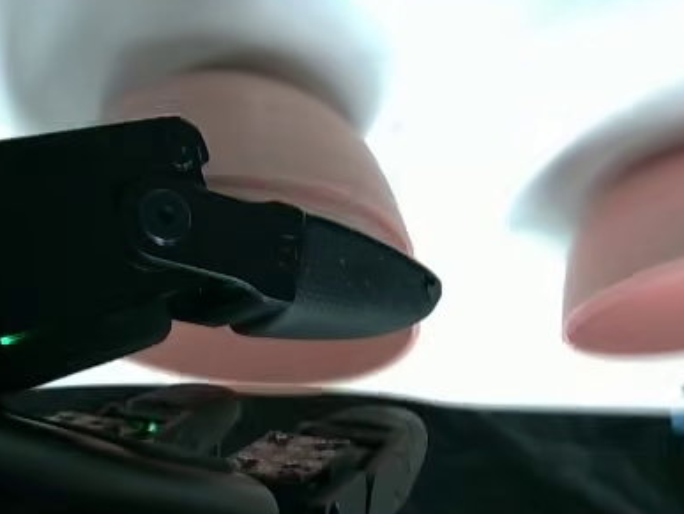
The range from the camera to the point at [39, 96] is 22.6 centimetres.
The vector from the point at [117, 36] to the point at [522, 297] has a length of 28.5 centimetres.
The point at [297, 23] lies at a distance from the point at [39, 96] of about 8.8 centimetres.
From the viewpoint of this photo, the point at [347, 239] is 11.2 centimetres away.
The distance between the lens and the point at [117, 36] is 20.6 centimetres.
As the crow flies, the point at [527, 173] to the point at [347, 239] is 20.1 centimetres.
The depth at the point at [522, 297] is 41.6 centimetres.
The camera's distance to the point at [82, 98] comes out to 22.9 centimetres.
